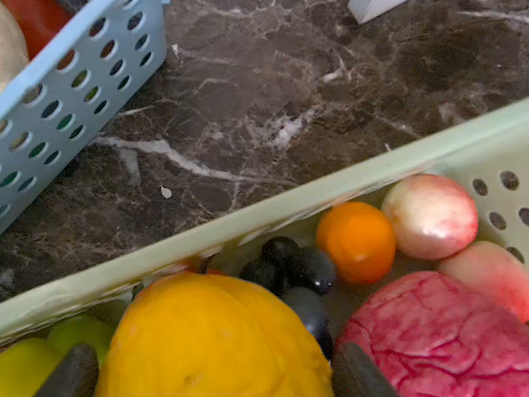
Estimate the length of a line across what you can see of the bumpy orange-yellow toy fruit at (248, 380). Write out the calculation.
Physical size ≈ 5.1 cm
Edge pixels: (99, 380), (330, 380)
Apparent size = 330 − 99 = 231 px
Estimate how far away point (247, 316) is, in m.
0.083
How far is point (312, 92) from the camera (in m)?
0.195
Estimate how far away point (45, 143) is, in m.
0.152
